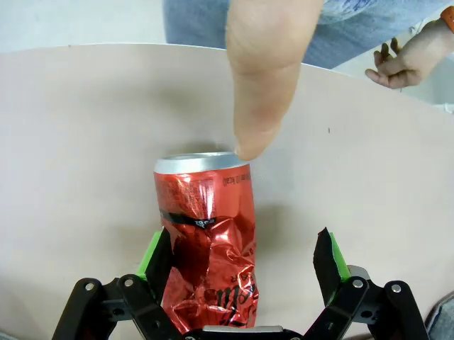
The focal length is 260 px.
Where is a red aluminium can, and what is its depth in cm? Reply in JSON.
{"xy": [203, 189], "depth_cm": 12.0}
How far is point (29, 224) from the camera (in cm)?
14.4
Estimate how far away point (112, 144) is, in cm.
15.0
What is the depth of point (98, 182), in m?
0.151
